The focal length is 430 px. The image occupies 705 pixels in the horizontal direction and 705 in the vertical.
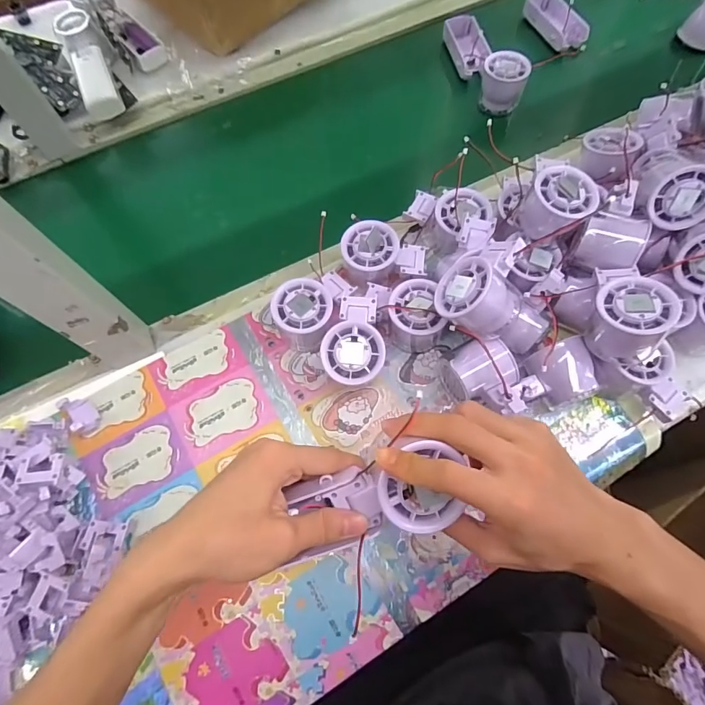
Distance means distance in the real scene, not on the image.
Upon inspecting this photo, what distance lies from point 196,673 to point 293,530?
209 mm

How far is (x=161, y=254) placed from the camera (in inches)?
28.27

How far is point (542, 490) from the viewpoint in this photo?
240 mm

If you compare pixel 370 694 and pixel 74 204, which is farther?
pixel 74 204

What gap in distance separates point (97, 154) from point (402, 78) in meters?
0.479

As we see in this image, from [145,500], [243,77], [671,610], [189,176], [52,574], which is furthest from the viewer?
[189,176]

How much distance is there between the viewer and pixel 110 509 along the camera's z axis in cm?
39.0

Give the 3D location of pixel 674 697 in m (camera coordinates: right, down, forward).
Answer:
(0.342, 0.366, 0.453)

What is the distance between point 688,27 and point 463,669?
89.8 cm

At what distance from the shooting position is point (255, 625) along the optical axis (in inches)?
14.11

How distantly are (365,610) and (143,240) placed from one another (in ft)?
2.058

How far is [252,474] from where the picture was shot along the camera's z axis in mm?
249

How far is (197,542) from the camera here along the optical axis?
23.1 cm

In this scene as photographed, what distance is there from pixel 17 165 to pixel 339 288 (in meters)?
0.481

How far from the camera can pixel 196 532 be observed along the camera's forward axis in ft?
0.765

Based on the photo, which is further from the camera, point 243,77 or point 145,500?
point 243,77

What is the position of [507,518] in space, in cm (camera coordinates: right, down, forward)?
(8.3, 8.9, 22.9)

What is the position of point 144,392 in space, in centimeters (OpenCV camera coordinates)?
(-20.9, 4.0, 42.7)

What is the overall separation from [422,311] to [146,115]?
19.44 inches

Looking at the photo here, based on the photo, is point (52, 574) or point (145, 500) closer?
point (52, 574)

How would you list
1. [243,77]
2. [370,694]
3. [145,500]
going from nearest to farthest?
[145,500] → [370,694] → [243,77]

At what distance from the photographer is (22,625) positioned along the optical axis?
1.112 ft

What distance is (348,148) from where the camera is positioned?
71.9cm
